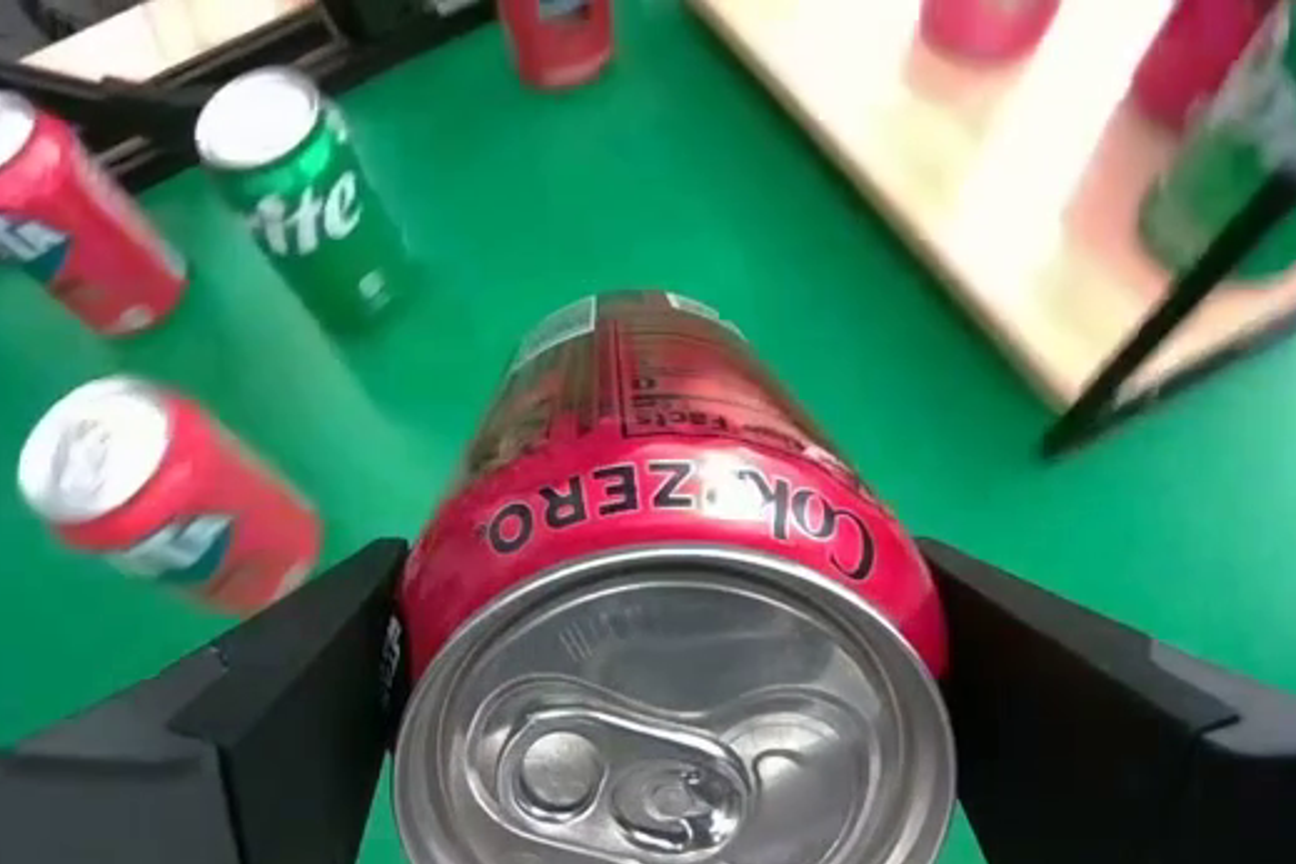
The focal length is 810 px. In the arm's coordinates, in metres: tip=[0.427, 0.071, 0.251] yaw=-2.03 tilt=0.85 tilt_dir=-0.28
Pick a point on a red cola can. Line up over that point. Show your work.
Red cola can: pixel (675, 735)
Spot straight below the gripper: (670, 579)
Offset right in the image ~ 0.003 m
Offset up in the image ~ -0.023 m
Image right, in the arm's axes = (cos(yaw), sin(yaw)) = (cos(-2.03), sin(-2.03)) = (-0.443, -0.896)
Image up, in the arm's axes = (-sin(yaw), cos(yaw)) = (0.896, -0.443)
Move = offset right * image right + offset up * image up = 0.003 * (-0.443, -0.896) + (-0.023) * (0.896, -0.443) = (-0.022, 0.008) m
New position = tip + move = (0.427, 0.071) + (-0.022, 0.008) = (0.405, 0.079) m
Distance to move = sqrt((-0.022)**2 + 0.008**2) = 0.023 m
Already lined up (within 0.02 m)? 0.023 >= 0.02, so no
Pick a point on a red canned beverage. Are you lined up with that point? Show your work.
Red canned beverage: pixel (26, 188)
Spot straight below the gripper: (670, 579)
Offset right in the image ~ -0.295 m
Offset up in the image ~ 0.234 m
Image right, in the arm's axes = (cos(yaw), sin(yaw)) = (cos(-2.03), sin(-2.03)) = (-0.443, -0.896)
Image up, in the arm's axes = (-sin(yaw), cos(yaw)) = (0.896, -0.443)
Move = offset right * image right + offset up * image up = -0.295 * (-0.443, -0.896) + 0.234 * (0.896, -0.443) = (0.340, 0.161) m
New position = tip + move = (0.427, 0.071) + (0.340, 0.161) = (0.767, 0.232) m
Distance to move = sqrt(0.340**2 + 0.161**2) = 0.376 m
Lined up (within 0.02 m)? 0.376 >= 0.02, so no
